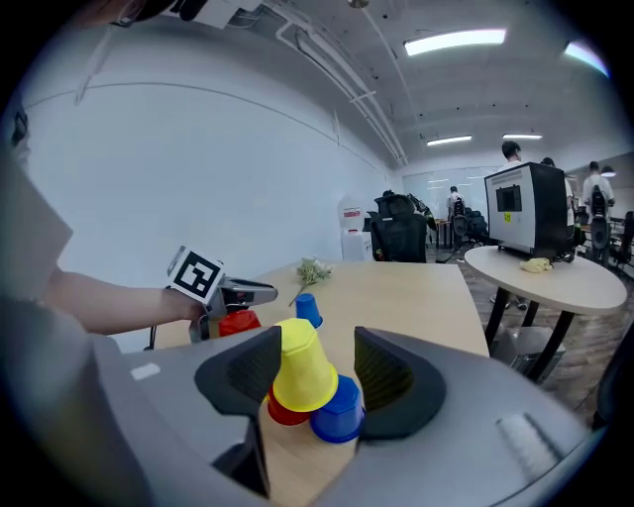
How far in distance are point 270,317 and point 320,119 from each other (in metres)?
2.255

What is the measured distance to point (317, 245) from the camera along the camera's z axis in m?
1.509

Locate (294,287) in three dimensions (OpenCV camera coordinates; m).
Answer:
(-0.099, 0.154, 0.639)

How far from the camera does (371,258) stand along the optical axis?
1949mm

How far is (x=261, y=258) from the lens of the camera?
102.0cm

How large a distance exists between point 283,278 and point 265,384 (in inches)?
28.56

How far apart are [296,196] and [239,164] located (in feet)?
1.820

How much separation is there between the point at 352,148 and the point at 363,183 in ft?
2.148

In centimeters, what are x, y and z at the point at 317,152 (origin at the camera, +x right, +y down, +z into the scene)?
(0.3, -113.5, 151.1)

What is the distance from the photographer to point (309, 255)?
4.644ft

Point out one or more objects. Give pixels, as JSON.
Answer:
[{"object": "red cup", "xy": [280, 413]}]

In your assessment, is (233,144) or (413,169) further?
(413,169)

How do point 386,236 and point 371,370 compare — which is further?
point 386,236

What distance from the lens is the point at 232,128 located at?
792 mm

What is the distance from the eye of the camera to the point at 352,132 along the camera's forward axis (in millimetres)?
2268

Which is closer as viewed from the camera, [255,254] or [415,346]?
[415,346]

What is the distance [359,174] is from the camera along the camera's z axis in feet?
7.793

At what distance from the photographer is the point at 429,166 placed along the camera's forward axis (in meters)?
3.779
